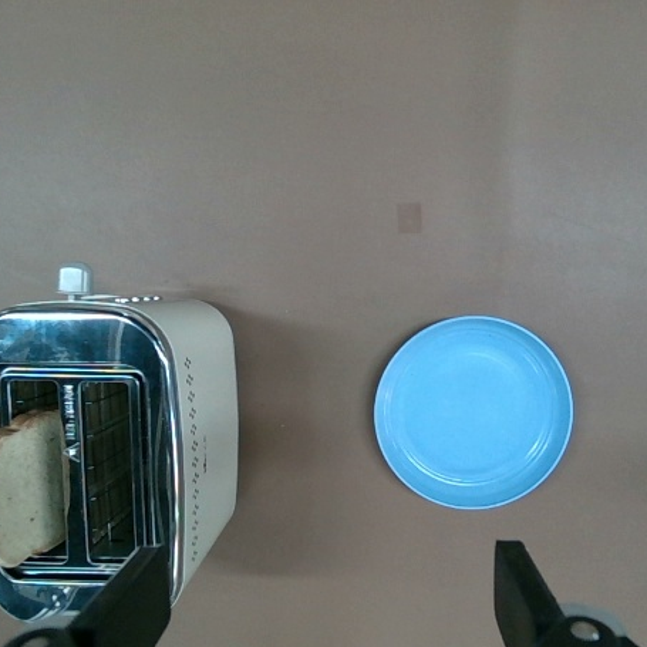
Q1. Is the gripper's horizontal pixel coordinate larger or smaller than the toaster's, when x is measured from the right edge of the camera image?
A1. smaller

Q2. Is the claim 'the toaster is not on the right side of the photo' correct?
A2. yes

